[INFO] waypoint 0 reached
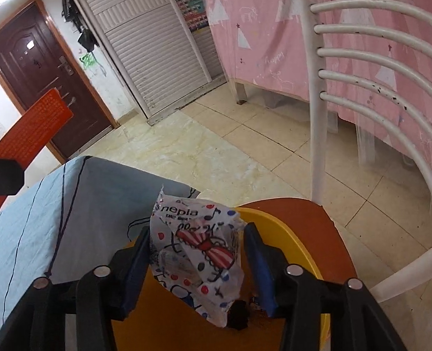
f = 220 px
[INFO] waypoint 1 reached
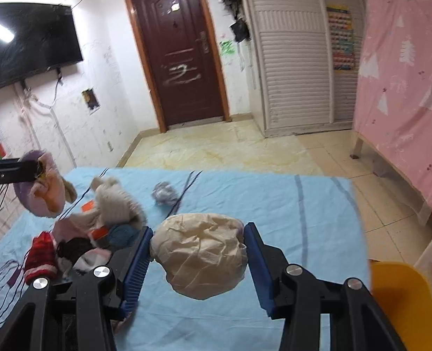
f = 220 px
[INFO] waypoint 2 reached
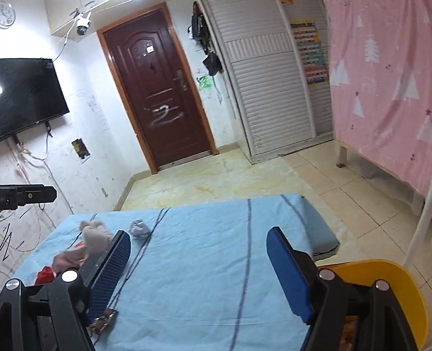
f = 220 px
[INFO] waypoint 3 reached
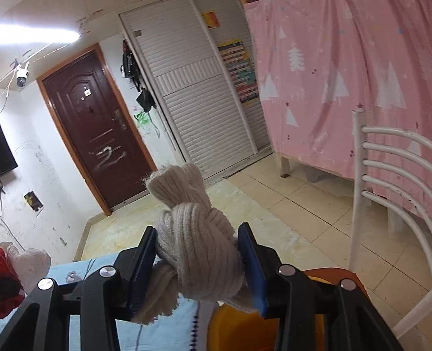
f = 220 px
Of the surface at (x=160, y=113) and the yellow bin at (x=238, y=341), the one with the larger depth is the surface at (x=160, y=113).
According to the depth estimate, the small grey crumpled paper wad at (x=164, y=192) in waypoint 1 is 29 cm from the camera.
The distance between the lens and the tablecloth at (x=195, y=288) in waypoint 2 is 23 cm.
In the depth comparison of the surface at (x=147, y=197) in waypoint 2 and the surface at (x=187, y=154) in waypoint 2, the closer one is the surface at (x=147, y=197) in waypoint 2.
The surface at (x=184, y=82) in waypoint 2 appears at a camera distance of 236 cm.
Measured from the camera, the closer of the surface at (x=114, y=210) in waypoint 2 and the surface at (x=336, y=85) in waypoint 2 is the surface at (x=336, y=85) in waypoint 2.
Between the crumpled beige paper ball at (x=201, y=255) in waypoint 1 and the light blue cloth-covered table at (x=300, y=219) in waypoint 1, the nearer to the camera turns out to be the crumpled beige paper ball.
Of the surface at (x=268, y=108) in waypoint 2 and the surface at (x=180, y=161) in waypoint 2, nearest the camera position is the surface at (x=268, y=108) in waypoint 2.
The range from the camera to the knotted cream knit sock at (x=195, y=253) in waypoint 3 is 9 cm.
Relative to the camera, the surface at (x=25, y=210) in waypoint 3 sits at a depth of 125 cm.
